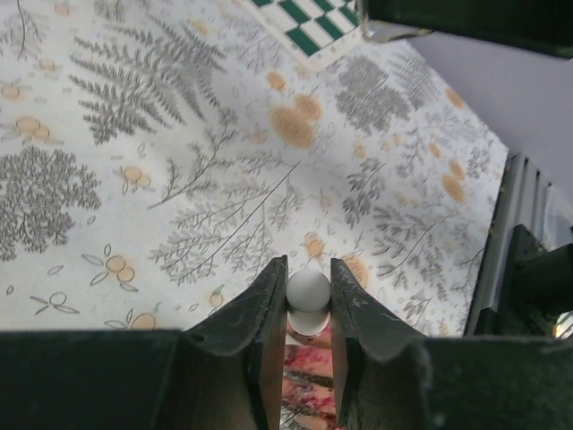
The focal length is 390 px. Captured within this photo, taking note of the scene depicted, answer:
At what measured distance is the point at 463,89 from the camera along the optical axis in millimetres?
622

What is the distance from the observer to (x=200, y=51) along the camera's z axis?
33.6cm

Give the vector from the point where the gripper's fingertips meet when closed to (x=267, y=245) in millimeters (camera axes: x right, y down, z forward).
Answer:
(-21, 1, 120)

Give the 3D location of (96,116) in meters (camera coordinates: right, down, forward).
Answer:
(-0.120, -0.063, 0.253)

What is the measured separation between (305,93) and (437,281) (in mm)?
221

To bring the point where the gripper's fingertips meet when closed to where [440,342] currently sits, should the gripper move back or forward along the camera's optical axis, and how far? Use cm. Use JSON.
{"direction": "back", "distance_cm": 11.6}

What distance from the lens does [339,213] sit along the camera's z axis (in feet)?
1.058

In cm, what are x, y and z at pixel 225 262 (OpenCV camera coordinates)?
(-3.8, 3.0, 24.6)

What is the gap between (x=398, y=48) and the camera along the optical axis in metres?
0.567

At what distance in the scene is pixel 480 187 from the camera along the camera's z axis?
1.579ft

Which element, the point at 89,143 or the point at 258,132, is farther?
the point at 258,132

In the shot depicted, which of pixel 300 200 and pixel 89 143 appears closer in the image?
pixel 89 143

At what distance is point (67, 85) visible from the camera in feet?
0.834

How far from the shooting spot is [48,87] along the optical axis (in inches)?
9.71

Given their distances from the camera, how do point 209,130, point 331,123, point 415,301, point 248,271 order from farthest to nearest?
point 331,123 → point 415,301 → point 209,130 → point 248,271

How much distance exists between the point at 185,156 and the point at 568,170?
634 mm

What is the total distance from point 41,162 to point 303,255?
169 millimetres

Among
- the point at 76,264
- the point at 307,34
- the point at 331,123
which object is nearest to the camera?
the point at 76,264

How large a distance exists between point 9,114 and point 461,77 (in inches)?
24.12

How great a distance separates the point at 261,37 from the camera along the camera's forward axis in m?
0.394

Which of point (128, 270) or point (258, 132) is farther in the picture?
point (258, 132)

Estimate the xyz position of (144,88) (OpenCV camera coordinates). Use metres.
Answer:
(-0.101, -0.091, 0.284)

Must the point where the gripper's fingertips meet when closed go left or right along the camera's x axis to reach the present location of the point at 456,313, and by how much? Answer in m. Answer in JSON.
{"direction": "right", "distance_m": 0.145}

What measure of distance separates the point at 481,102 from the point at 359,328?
65.5 cm

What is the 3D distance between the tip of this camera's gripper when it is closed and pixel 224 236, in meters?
0.118

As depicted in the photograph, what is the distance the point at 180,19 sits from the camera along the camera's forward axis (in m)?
0.343
